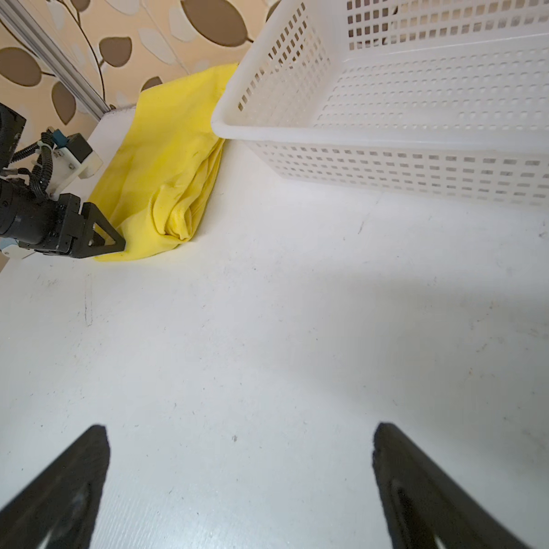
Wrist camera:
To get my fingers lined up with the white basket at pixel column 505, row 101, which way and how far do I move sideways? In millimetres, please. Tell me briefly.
I'd say 256 mm to the right.
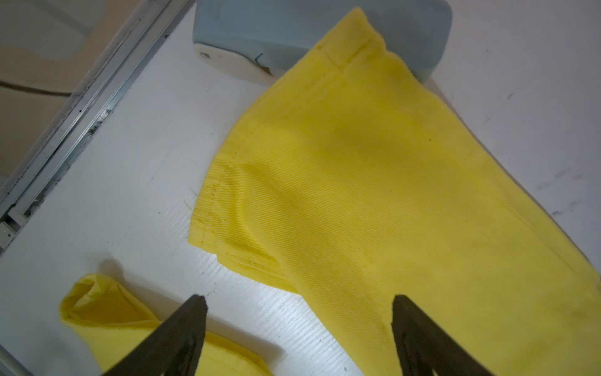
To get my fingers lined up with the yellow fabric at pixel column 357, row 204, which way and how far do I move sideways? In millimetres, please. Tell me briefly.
I'd say 45 mm to the right.
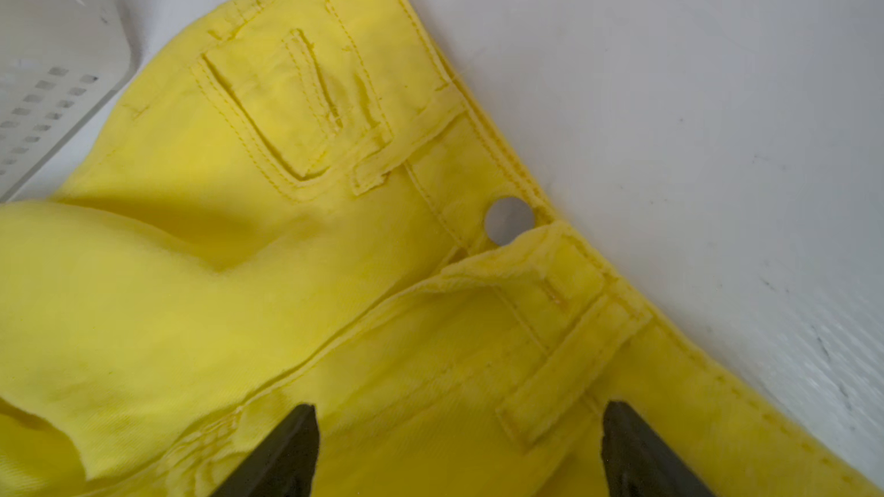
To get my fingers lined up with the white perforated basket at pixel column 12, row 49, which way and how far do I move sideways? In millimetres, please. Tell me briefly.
I'd say 199 mm to the left.
